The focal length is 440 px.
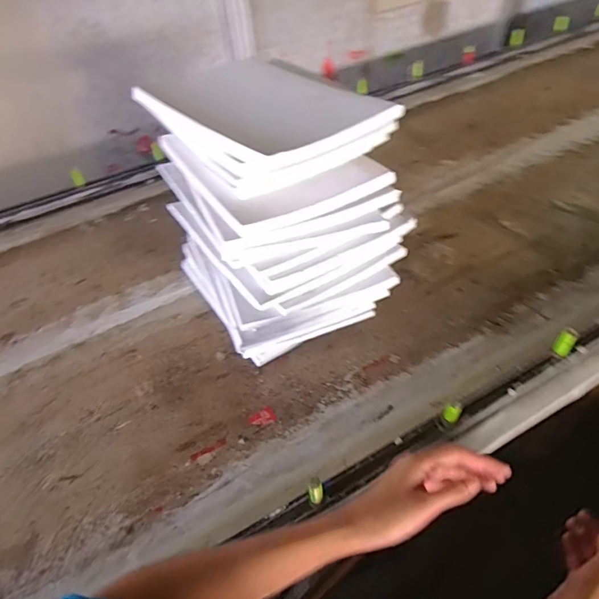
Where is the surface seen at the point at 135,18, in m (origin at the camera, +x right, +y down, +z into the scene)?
(-0.421, -0.719, 1.138)

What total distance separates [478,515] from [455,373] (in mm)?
781

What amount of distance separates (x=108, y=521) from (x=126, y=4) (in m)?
1.176

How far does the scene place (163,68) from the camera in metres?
1.235

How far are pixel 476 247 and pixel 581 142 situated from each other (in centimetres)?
45.8

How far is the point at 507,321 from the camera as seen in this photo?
0.686 m

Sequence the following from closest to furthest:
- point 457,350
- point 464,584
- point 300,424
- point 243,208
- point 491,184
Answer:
point 243,208 → point 300,424 → point 457,350 → point 491,184 → point 464,584

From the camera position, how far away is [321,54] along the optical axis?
1418mm

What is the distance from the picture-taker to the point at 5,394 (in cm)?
66.0

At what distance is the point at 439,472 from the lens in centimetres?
37.3

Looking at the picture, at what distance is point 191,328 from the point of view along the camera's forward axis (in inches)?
28.32

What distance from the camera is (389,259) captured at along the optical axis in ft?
1.974

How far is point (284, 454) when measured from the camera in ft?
1.858

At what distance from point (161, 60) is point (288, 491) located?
1182 millimetres

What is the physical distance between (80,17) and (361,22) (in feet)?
2.733

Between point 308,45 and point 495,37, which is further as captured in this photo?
point 495,37

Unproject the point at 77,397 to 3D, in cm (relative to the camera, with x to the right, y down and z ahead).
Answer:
(-32.3, 14.3, 64.7)

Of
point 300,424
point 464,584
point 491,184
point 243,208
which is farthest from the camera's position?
point 464,584

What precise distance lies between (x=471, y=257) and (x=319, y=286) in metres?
0.362

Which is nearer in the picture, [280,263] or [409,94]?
[280,263]

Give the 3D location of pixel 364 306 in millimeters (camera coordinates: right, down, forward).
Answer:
(92, 10, 632)

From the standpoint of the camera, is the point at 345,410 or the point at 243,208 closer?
the point at 243,208

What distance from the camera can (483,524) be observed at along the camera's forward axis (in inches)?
46.34
